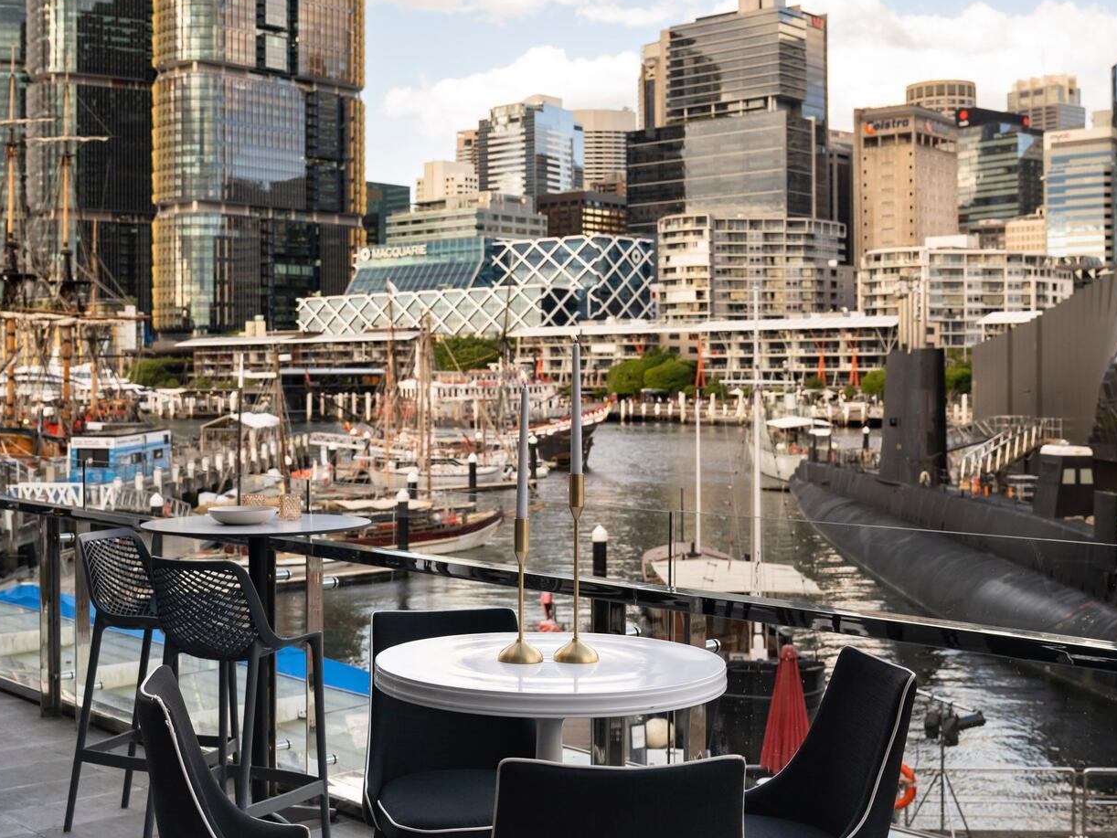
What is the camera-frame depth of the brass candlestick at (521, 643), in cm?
334.4
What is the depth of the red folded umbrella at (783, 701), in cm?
408.6
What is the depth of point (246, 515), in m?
5.160
